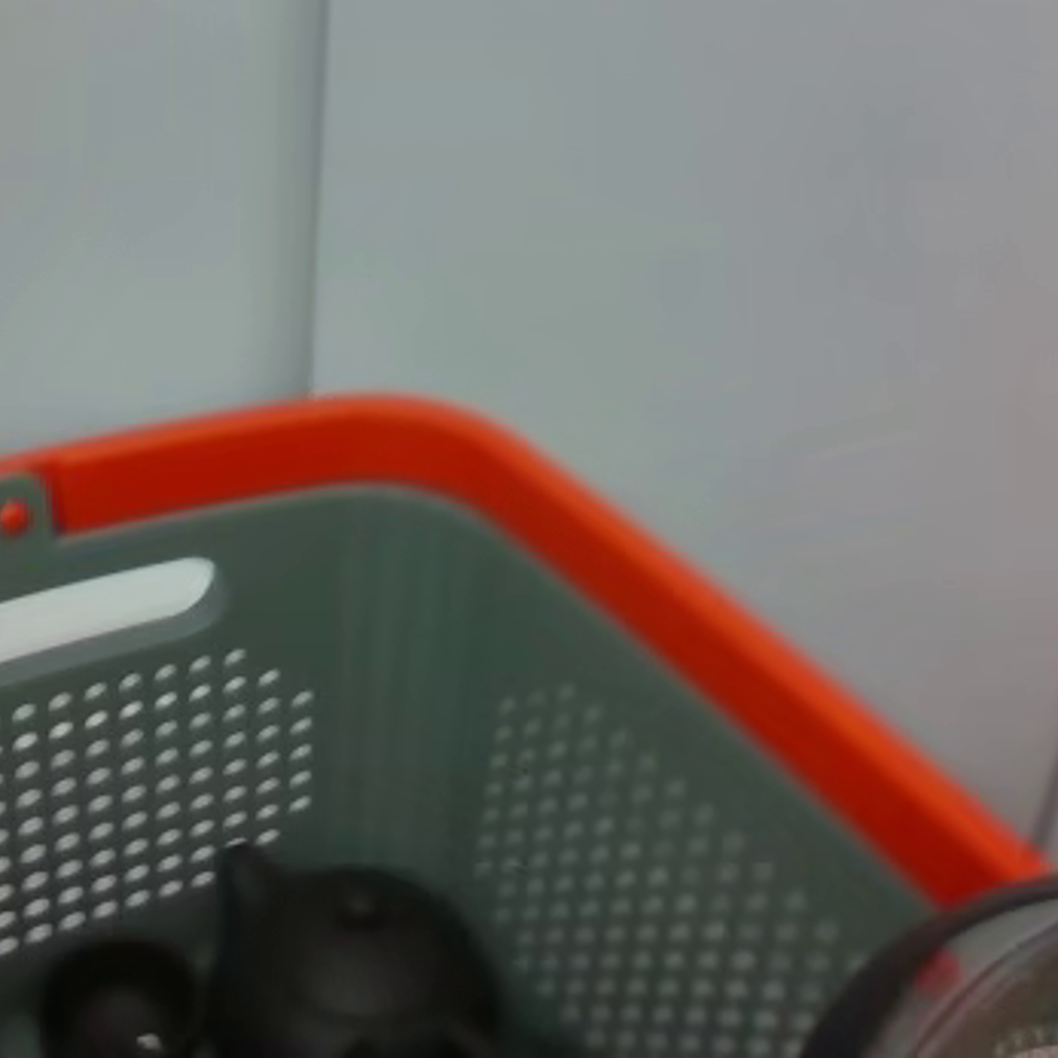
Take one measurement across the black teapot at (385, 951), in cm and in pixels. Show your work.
Physical size ≈ 7.1 cm
Endpoints: (221, 951), (477, 951)
Size in pixels = 477 - 221 = 256 px
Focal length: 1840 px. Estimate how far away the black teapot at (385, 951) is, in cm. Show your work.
Distance = focal length × physical size / size in pixels = 1840 × 7.1 / 256 = 51.0 cm
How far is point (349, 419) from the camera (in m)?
0.484
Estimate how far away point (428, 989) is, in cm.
49.2
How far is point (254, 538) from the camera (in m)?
0.484
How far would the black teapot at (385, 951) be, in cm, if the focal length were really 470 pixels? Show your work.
Distance = focal length × physical size / size in pixels = 470 × 7.1 / 256 = 13.0 cm
